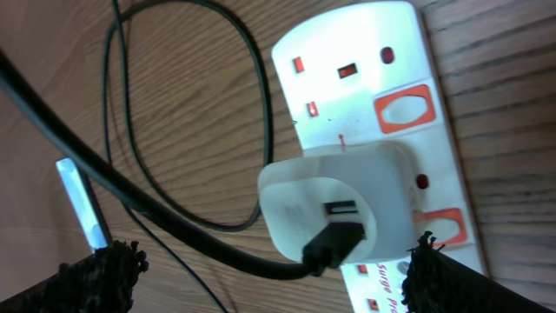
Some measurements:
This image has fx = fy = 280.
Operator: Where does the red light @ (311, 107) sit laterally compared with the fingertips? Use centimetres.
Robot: right: 1.7 cm
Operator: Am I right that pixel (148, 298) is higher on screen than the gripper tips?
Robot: no
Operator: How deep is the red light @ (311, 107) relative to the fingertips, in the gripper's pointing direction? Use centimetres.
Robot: 6.3 cm
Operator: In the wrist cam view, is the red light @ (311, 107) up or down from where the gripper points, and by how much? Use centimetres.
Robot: up: 3.5 cm
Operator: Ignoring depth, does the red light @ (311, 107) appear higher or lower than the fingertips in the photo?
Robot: higher
